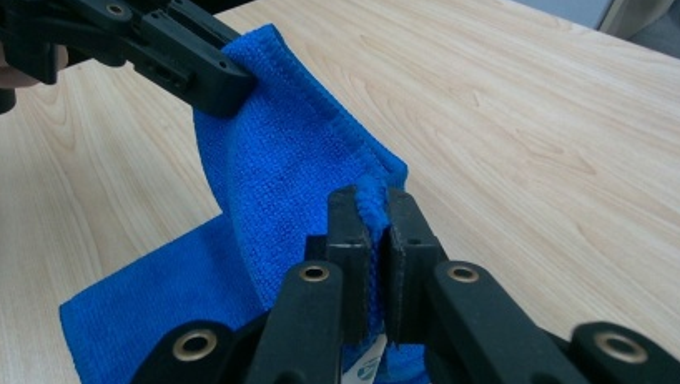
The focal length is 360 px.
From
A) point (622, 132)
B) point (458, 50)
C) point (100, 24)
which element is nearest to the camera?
point (100, 24)

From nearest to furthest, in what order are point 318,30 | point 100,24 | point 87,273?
point 100,24
point 87,273
point 318,30

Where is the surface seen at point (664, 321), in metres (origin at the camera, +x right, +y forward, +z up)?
(0.167, 0.186, -0.067)

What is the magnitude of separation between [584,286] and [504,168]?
0.300ft

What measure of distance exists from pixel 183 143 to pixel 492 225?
0.238 m

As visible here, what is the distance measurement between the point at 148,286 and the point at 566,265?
0.775ft

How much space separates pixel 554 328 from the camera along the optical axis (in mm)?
186

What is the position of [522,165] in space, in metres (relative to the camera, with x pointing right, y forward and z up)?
(0.130, 0.258, 0.019)

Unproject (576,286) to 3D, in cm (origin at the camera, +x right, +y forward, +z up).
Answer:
(13.1, 20.0, -5.2)

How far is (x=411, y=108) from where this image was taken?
11.97 inches

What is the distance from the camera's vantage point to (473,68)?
0.337 metres

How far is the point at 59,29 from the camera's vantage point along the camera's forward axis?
4.48 inches

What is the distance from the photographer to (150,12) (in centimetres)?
12.2

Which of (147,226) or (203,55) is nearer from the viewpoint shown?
(203,55)

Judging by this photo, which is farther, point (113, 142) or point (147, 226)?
point (113, 142)

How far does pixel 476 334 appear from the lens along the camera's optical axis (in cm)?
5.0

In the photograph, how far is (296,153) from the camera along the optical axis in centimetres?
13.3

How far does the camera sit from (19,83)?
0.559 ft

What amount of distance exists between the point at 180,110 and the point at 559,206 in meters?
0.306

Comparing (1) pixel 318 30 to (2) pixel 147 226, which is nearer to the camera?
(2) pixel 147 226

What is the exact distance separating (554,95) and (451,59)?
0.320 ft

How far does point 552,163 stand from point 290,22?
1.028ft

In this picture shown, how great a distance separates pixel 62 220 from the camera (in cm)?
24.5
